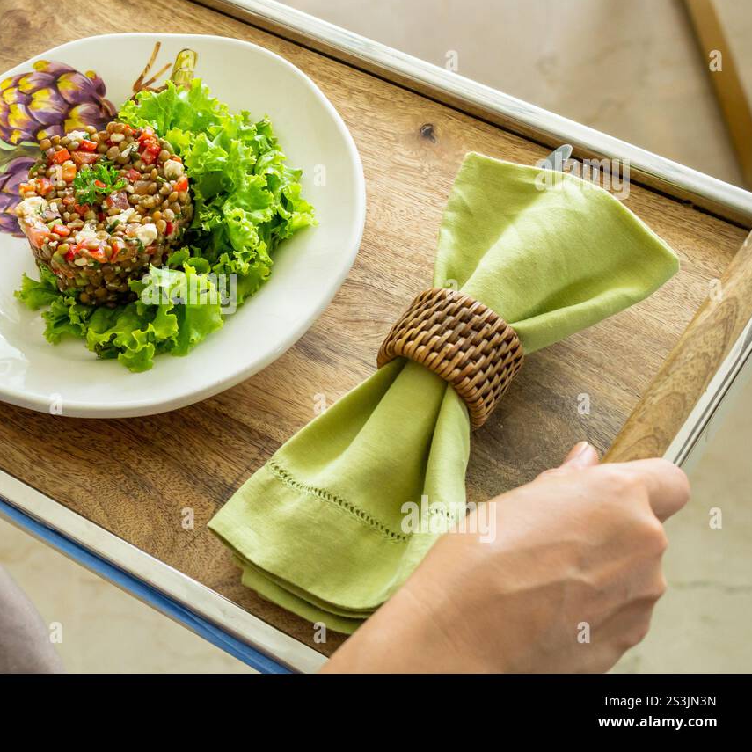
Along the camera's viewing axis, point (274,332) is 89 cm out.
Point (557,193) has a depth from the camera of 89 cm.
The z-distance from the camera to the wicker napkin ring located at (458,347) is 84 cm.
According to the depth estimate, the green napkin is 84 cm from the camera.
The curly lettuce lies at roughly 94 cm from the camera.
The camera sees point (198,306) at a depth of 89 cm.
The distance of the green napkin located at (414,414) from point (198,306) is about 14 cm.
